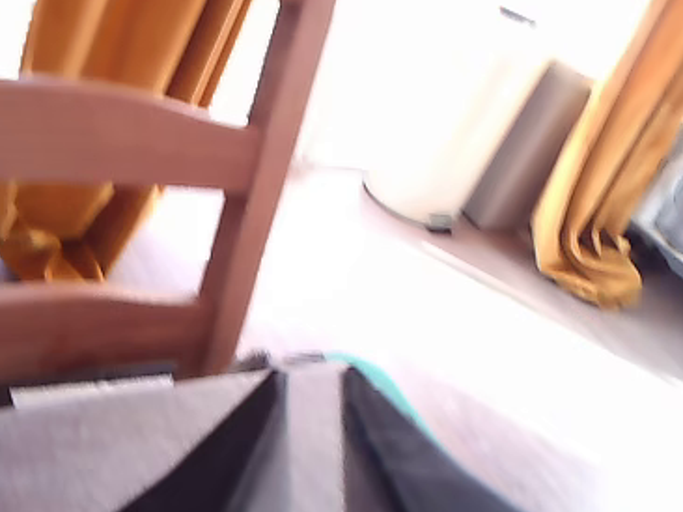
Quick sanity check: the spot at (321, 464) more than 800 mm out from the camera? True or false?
false

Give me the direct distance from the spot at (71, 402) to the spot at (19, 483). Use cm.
6.0 cm

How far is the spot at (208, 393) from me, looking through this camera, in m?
0.482 m

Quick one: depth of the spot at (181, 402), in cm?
46.5 cm

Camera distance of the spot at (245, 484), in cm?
9.4 cm

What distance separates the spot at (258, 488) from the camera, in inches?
3.9 in

